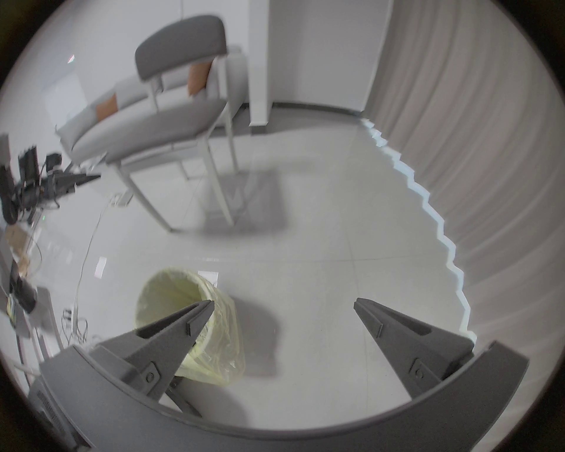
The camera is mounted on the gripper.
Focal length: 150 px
Looking at this photo, what's the depth of the spot at (x=179, y=297)? Measure in centimeters.
Answer:
The camera sees the spot at (x=179, y=297) at a depth of 35.7 centimeters.
Check whether the distance from the camera to the spot at (x=364, y=289) is below 22 centimeters.
Answer:
No
Work out how far the spot at (x=337, y=307) is from the camera's viewpoint. Measure in centimeters.
Answer:
From the lens, the spot at (x=337, y=307) is about 50.4 centimeters away.
Check which of the spot at (x=187, y=288) and the spot at (x=211, y=241) is farther from the camera.
Answer:
Given the spot at (x=187, y=288) and the spot at (x=211, y=241), the farther one from the lens is the spot at (x=211, y=241).
The spot at (x=308, y=183) or the spot at (x=200, y=223), farther from camera?
Answer:
Ranking the spot at (x=308, y=183) and the spot at (x=200, y=223) by depth, the farther comes out as the spot at (x=308, y=183).
need distance the spot at (x=200, y=223) to the spot at (x=179, y=297)
Measure in centimeters.
Answer:
The distance separating the spot at (x=200, y=223) and the spot at (x=179, y=297) is roughly 39.9 centimeters.
How far is the spot at (x=211, y=241) from the spot at (x=364, y=289)? Measure in centimeters.
Answer:
As the crow flies, the spot at (x=211, y=241) to the spot at (x=364, y=289) is 67.1 centimeters.
